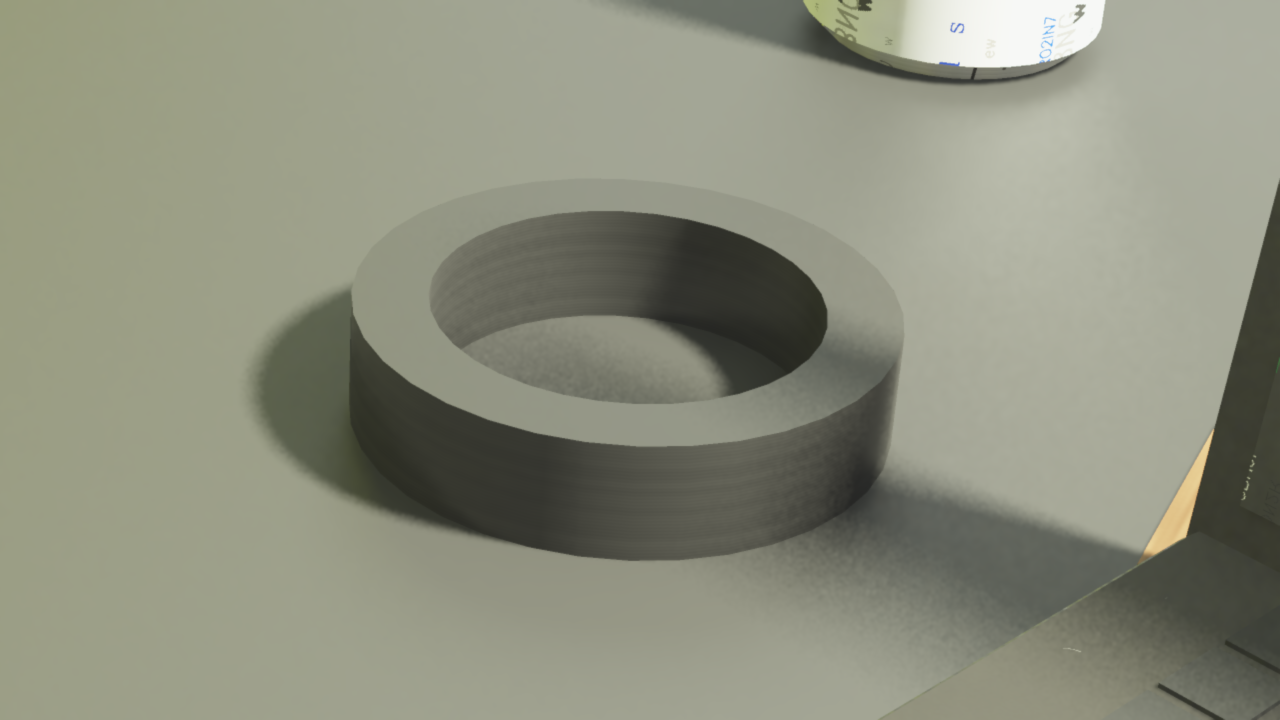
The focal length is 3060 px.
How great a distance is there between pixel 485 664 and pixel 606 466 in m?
0.04

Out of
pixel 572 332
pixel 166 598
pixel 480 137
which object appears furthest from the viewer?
pixel 480 137

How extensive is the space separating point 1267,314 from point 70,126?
0.29m

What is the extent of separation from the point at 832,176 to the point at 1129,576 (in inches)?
7.15

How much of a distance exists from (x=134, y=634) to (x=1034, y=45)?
30.6cm

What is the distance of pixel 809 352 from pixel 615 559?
7.4 cm

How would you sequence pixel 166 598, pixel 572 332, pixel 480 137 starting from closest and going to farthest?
1. pixel 166 598
2. pixel 572 332
3. pixel 480 137

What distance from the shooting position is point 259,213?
655mm

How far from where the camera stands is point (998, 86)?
2.422ft

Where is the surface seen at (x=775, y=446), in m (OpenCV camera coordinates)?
(0.024, 0.015, 0.544)

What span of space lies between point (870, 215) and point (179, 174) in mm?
152

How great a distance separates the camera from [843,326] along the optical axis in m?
0.58

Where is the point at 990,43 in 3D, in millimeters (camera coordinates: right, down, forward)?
(84, -75, 730)

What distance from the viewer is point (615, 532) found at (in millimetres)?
545

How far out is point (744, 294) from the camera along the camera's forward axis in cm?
61.4

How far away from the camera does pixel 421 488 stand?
0.56 meters

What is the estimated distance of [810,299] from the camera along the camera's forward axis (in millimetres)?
596

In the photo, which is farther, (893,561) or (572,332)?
(572,332)

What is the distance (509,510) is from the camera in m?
0.55

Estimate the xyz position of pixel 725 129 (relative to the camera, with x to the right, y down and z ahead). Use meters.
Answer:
(0.020, -0.053, 0.707)

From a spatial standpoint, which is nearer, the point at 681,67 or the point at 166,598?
the point at 166,598

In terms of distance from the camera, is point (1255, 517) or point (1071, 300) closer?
point (1255, 517)

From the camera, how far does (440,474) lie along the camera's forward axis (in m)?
0.55
